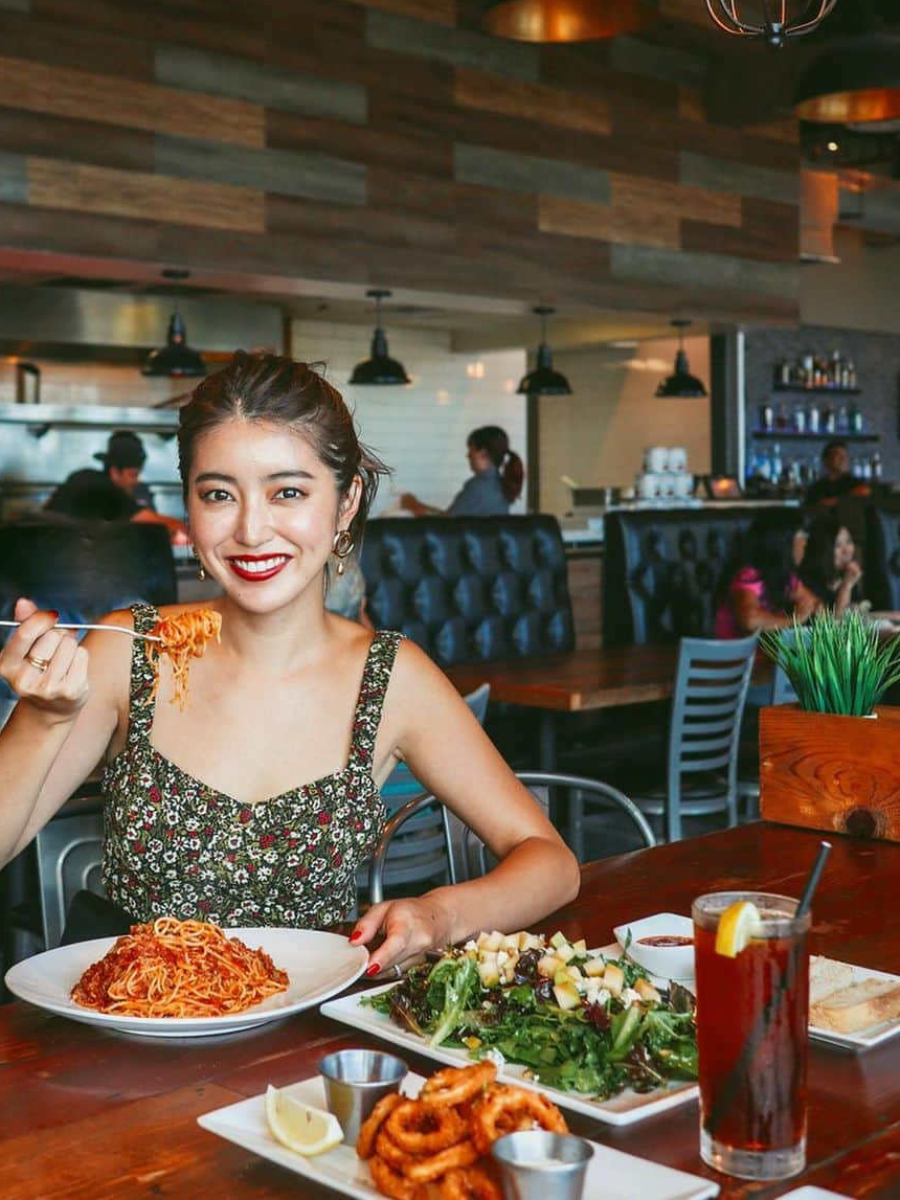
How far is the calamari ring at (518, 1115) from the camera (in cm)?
96.3
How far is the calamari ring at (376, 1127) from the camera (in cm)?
100.5
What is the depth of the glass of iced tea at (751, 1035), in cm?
101.8
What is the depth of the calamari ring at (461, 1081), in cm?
99.3
